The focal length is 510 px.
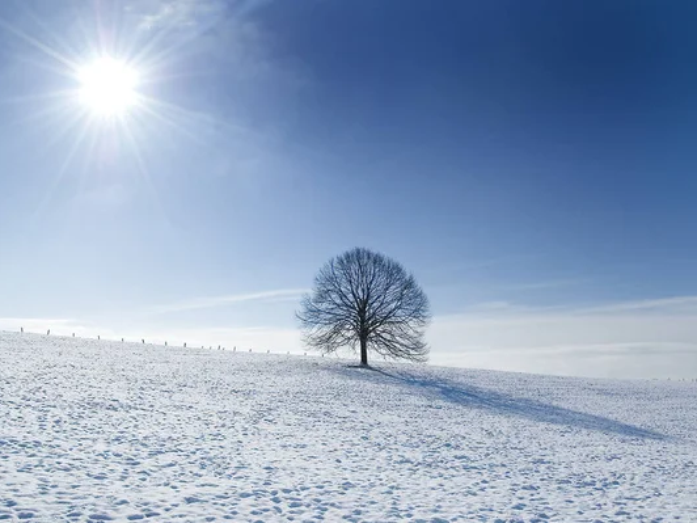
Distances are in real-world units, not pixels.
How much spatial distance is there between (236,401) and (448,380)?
24.2 metres

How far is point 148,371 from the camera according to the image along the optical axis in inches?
1339

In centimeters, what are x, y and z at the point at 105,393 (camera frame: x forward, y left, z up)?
(2399, 1136, -621)

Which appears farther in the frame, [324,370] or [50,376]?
[324,370]

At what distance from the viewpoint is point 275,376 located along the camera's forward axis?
3776cm

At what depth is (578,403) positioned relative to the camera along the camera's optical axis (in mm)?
40318

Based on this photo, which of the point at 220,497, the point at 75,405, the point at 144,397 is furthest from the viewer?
the point at 144,397

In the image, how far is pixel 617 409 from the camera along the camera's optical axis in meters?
38.9

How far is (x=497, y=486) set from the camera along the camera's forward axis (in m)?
15.3

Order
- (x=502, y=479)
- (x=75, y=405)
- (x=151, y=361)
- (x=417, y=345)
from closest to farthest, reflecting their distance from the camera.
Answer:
(x=502, y=479) → (x=75, y=405) → (x=151, y=361) → (x=417, y=345)

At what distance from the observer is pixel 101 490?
11714mm

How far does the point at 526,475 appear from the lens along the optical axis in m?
17.1

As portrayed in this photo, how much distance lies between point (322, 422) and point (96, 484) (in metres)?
12.5

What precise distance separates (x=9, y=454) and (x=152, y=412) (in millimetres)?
8060

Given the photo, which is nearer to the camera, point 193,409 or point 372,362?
point 193,409

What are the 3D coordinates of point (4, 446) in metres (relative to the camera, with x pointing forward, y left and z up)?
(14.16, 9.49, -5.11)

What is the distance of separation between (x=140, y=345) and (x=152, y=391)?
32.7 metres

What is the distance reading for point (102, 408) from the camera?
2094 cm

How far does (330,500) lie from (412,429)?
11859 mm

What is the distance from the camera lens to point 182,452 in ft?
52.7

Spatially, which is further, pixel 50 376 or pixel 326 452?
pixel 50 376

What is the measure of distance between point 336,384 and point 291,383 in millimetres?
3291

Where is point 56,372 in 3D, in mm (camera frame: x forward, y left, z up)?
(28467, 16162, -6203)
